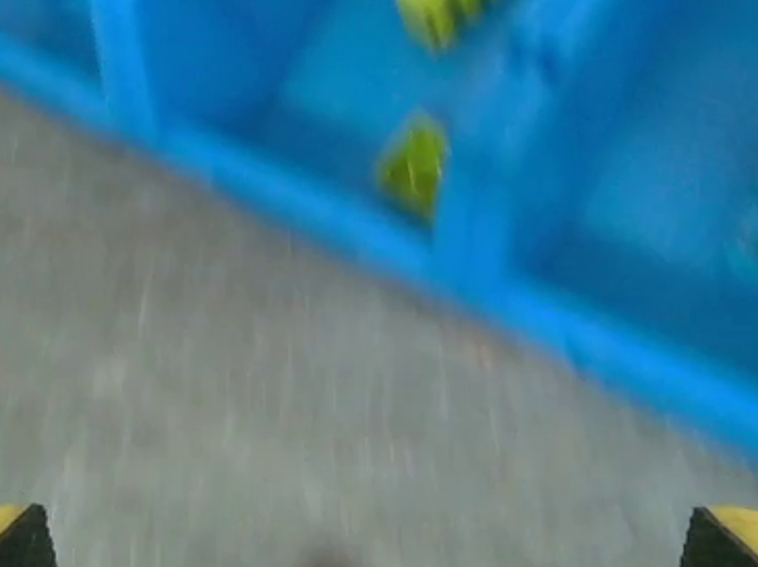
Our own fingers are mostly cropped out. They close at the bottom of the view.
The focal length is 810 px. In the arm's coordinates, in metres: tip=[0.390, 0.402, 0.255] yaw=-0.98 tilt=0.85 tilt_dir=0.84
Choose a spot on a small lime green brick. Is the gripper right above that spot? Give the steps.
Small lime green brick: at (411, 172)
Going straight down, the gripper lands at: (533, 547)
Error right in the image ≈ -0.037 m
Error up in the image ≈ 0.144 m
Image right, in the arm's axes = (cos(yaw), sin(yaw)) = (cos(-0.98), sin(-0.98)) = (0.557, -0.830)
Image up, in the arm's axes = (-sin(yaw), cos(yaw)) = (0.830, 0.557)
Move = error right · image right + error up · image up = -0.037 · (0.557, -0.830) + 0.144 · (0.830, 0.557) = (0.099, 0.111) m
New position = tip + move = (0.390, 0.402) + (0.099, 0.111) = (0.489, 0.513) m
Distance to move = √(0.099² + 0.111²) = 0.149 m
Lined up (within 0.02 m)? 0.149 ≥ 0.02, so no
